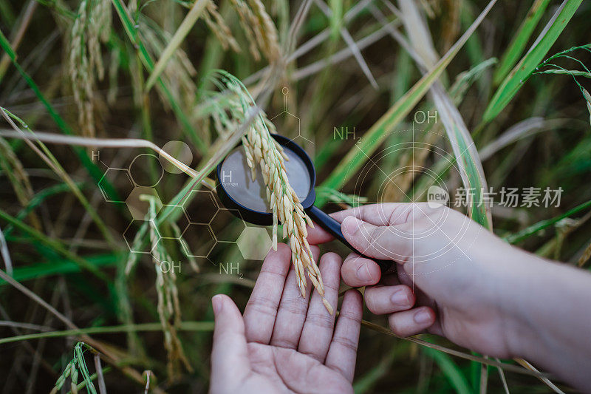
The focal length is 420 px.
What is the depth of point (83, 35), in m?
0.284
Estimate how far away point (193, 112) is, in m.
0.367
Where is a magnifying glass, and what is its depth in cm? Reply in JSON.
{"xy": [255, 191], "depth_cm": 29.7}
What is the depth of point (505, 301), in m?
0.275
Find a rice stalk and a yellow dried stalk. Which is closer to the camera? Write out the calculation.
Rice stalk: at (167, 298), depth ≈ 29.5 cm
Yellow dried stalk: at (272, 181), depth ≈ 24.6 cm
Depths: 24.6 < 29.5
Closer: yellow dried stalk
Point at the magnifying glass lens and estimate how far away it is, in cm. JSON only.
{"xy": [256, 188], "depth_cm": 29.7}
